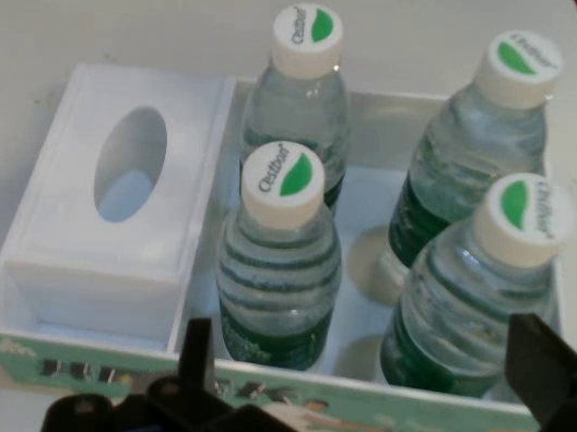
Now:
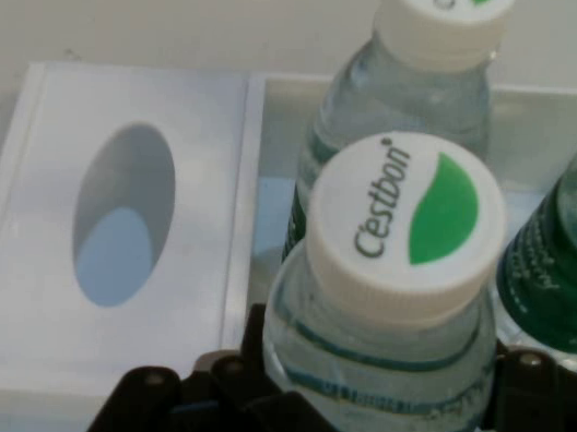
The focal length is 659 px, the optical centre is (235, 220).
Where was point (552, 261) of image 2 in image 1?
[406, 208]
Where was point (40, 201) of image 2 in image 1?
[75, 155]
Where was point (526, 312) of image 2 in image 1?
[400, 248]
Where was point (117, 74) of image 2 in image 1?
[134, 73]
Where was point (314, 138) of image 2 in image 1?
[244, 118]
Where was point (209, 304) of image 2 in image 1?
[178, 226]
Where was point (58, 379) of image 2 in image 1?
[78, 264]
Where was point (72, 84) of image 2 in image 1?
[102, 78]
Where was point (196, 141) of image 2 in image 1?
[183, 121]
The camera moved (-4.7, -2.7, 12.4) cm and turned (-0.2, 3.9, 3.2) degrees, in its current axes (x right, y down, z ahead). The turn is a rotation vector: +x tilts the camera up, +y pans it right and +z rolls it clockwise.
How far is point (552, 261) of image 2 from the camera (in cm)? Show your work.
In image 1: (406, 208)
Lens distortion: small
Without the rotation = (406, 208) rotated by (0.2, -3.9, -3.2) degrees = (358, 198)
Parallax in x = 358 - 552 = -194 px
Pixels from centre = 358 - 235 = 123 px
Depth = (focal length * move right - pixels from centre * move ahead) / parallax = (659 * (-4.7) - 123 * 12.4) / (-194) = (-3097.3 - 1525.2) / (-194) = -4622.5 / (-194) = 23.8 cm
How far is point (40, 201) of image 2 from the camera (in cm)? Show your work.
In image 1: (75, 155)
Lens distortion: small
Without the rotation = (75, 155) rotated by (0.2, -3.9, -3.2) degrees = (23, 162)
Parallax in y = 162 - 201 = -39 px
Pixels from centre = 162 - 220 = -58 px
Depth = (focal length * move down - pixels from centre * move ahead) / parallax = (659 * (-2.7) - (-58) * 12.4) / (-39) = (-1779.3 - (-719.2)) / (-39) = -1060.1 / (-39) = 27.2 cm
